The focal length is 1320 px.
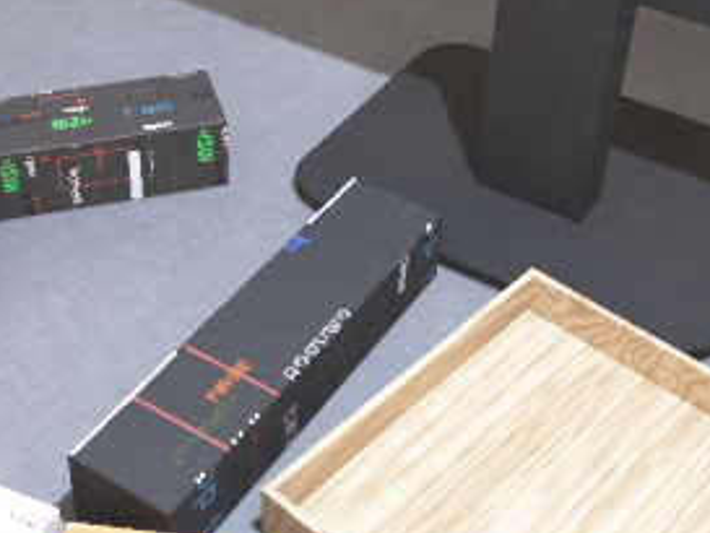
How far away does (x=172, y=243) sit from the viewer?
63.0 centimetres

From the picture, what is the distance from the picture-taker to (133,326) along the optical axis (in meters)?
0.587

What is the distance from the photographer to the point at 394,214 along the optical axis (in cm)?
59.4

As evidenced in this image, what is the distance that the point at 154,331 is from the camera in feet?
1.920

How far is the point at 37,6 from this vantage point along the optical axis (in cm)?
78.9

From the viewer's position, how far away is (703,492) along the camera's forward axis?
532 millimetres

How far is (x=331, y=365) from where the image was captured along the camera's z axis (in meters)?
0.547

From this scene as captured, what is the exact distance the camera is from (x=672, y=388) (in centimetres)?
56.8

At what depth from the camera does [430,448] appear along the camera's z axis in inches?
21.27

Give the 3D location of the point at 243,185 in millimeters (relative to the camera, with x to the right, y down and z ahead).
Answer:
(-57, -41, 665)
